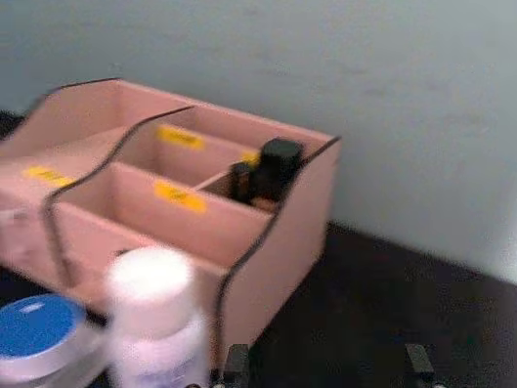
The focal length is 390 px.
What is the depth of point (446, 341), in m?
0.350
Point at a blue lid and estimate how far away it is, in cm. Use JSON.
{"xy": [33, 323], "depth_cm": 23.9}
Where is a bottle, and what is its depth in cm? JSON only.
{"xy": [157, 341], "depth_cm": 16.3}
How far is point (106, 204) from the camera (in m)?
0.338
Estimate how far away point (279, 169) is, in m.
0.285
